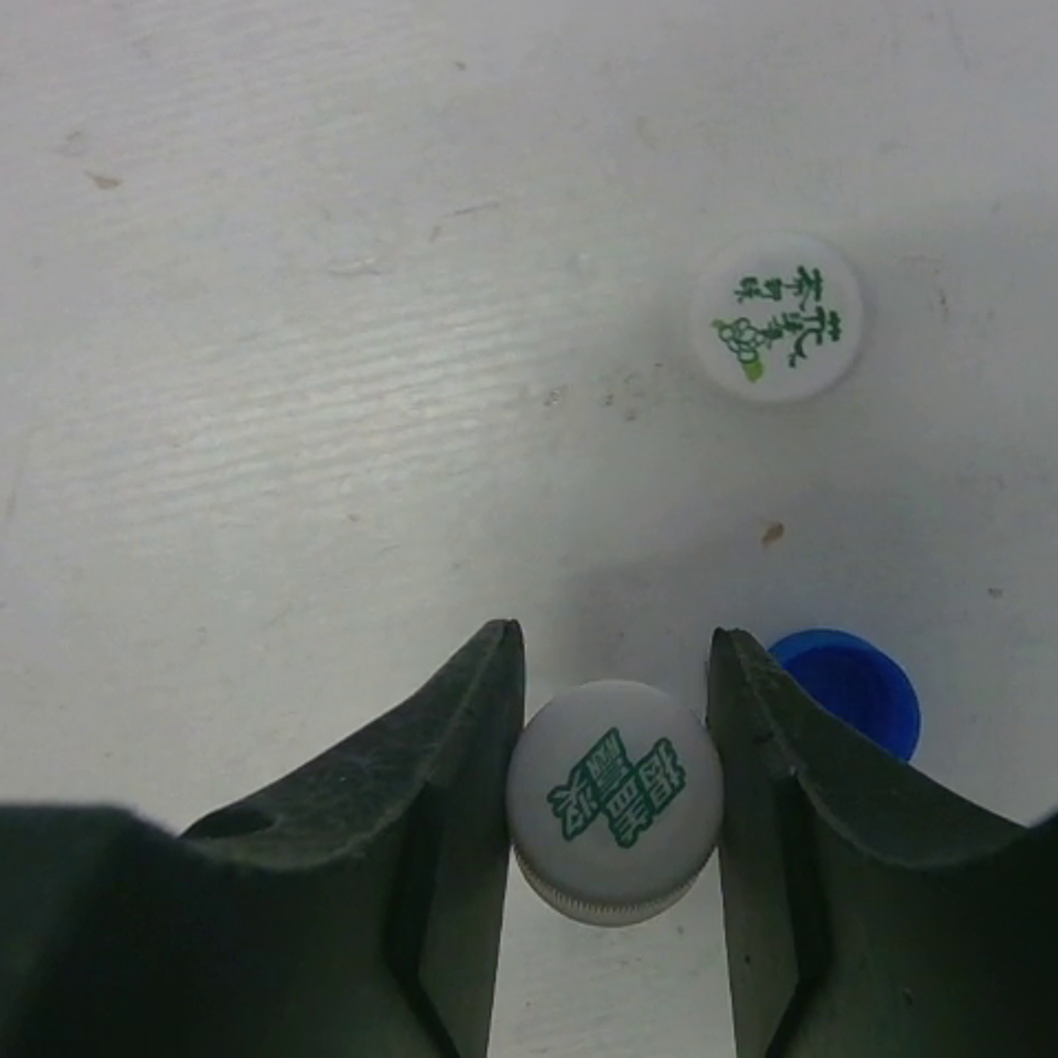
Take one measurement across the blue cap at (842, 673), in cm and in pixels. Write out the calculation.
True span ≈ 2.8 cm
Opposite edges: (788, 637), (920, 725)
Span in the image = √((920 - 788)² + (725 - 637)²) = 159 px
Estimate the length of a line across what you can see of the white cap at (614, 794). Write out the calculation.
True span ≈ 2.9 cm
Opposite edges: (614, 682), (614, 924)
Span in the image = 924 - 682 = 242 px
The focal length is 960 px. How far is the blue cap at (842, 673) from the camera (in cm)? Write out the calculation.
Distance from the camera = focal length · true span / span in the image = 960 · 2.8 / 159 = 16.9 cm
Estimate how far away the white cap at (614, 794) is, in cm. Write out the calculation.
Distance from the camera = focal length · true span / span in the image = 960 · 2.9 / 242 = 11.5 cm
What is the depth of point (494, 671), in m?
0.120
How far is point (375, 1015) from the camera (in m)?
0.061
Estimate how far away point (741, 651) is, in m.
0.129
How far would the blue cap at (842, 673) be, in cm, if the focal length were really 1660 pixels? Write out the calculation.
Distance from the camera = focal length · true span / span in the image = 1660 · 2.8 / 159 = 29.2 cm
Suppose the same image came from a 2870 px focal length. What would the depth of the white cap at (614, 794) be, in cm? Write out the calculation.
Distance from the camera = focal length · true span / span in the image = 2870 · 2.9 / 242 = 34.4 cm
